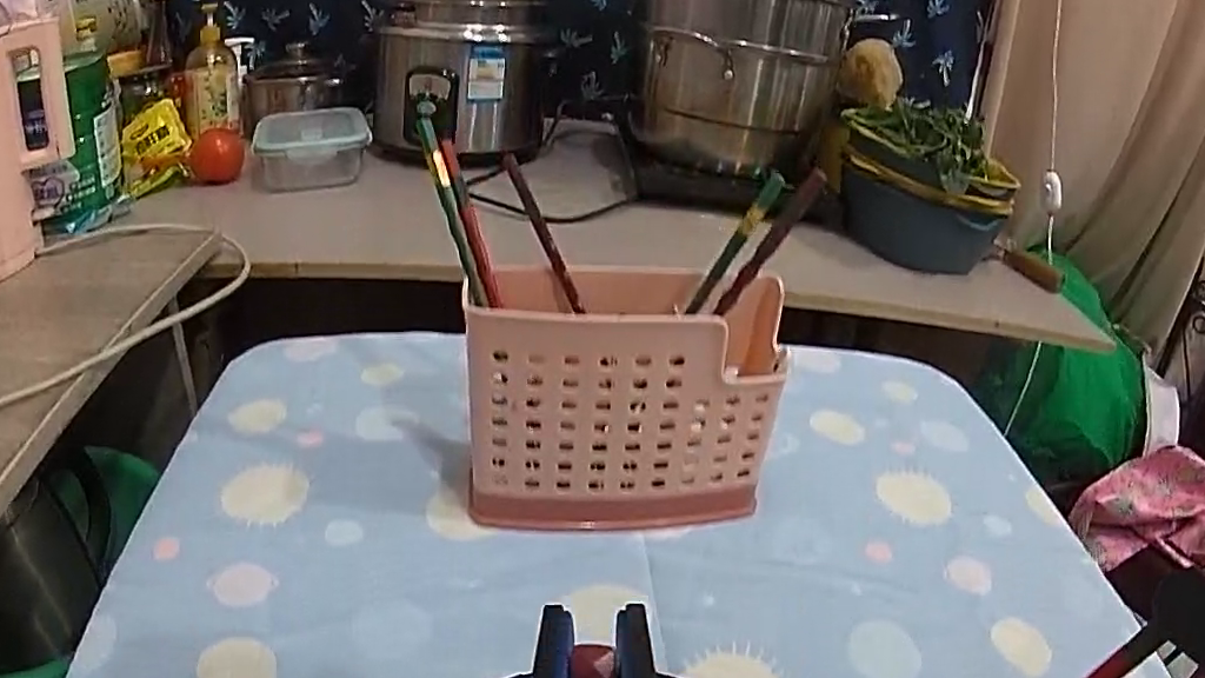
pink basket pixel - [621, 403]
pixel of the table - [380, 567]
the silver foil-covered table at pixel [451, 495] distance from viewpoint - no silver foil-covered table visible
